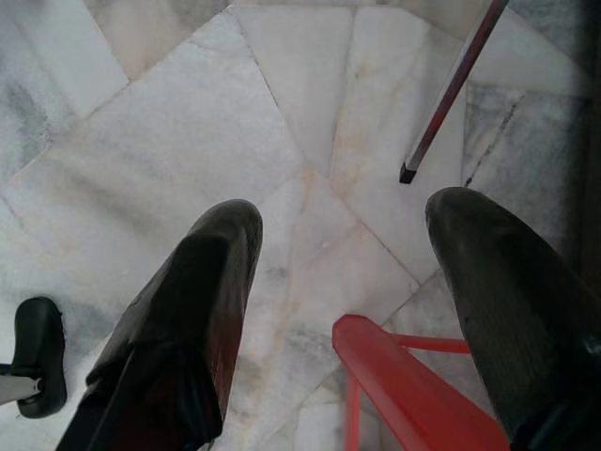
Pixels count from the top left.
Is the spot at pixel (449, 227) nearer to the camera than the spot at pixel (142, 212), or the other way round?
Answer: The spot at pixel (449, 227).
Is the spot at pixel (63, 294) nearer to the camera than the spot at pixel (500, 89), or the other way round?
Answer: The spot at pixel (63, 294).
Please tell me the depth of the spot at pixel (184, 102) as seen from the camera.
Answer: 68.0 centimetres.
